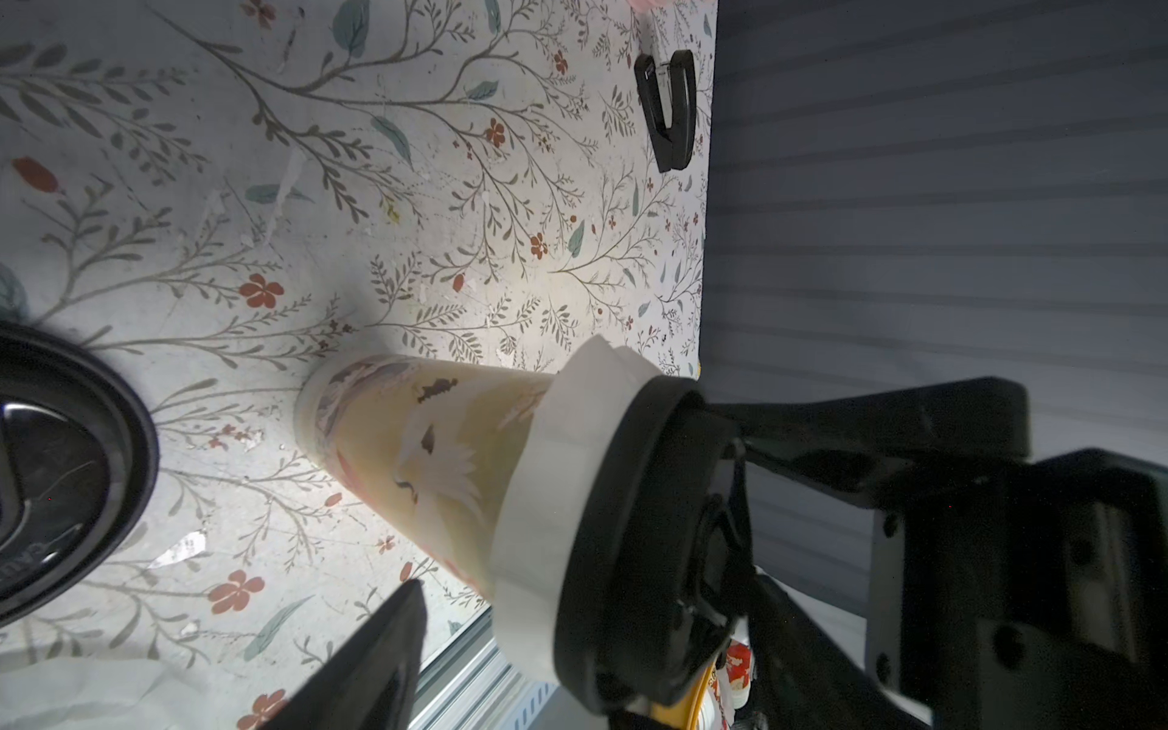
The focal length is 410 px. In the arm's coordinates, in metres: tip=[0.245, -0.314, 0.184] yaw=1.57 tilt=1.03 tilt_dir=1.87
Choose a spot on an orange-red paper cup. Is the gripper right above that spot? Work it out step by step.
Orange-red paper cup: pixel (405, 455)
Where the gripper would land: (270, 443)
Gap right in the image ~ 0.000 m
Gap up in the image ~ 0.018 m, ignoring height (the point only appears below the landing spot because of the viewpoint)
Image right, in the arm's axes = (cos(yaw), sin(yaw)) = (cos(1.57), sin(1.57)) = (0.001, 1.000)
Image up, in the arm's axes = (-sin(yaw), cos(yaw)) = (-1.000, 0.001)
Move = gap right * image right + gap up * image up = 0.000 * (0.001, 1.000) + 0.018 * (-1.000, 0.001) = (-0.018, 0.000) m
Goal = tip + move = (0.245, -0.314) + (-0.018, 0.000) = (0.227, -0.314) m
Length of the move = sqrt((-0.018)**2 + 0.000**2) = 0.018 m
Lined up (within 0.02 m)? 0.018 < 0.02, so yes
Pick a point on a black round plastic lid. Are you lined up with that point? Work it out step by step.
Black round plastic lid: pixel (631, 537)
Where the gripper would land: (270, 443)
Gap right in the image ~ -0.005 m, ignoring height (the point only appears right of the landing spot because of the viewpoint)
Gap up in the image ~ 0.022 m, ignoring height (the point only appears below the landing spot because of the viewpoint)
Image right, in the arm's axes = (cos(yaw), sin(yaw)) = (cos(1.57), sin(1.57)) = (0.001, 1.000)
Image up, in the arm's axes = (-sin(yaw), cos(yaw)) = (-1.000, 0.001)
Move = gap right * image right + gap up * image up = -0.005 * (0.001, 1.000) + 0.022 * (-1.000, 0.001) = (-0.022, -0.005) m
Goal = tip + move = (0.245, -0.314) + (-0.022, -0.005) = (0.223, -0.319) m
Length of the move = sqrt((-0.022)**2 + (-0.005)**2) = 0.023 m
Lined up (within 0.02 m)? 0.023 >= 0.02, so no
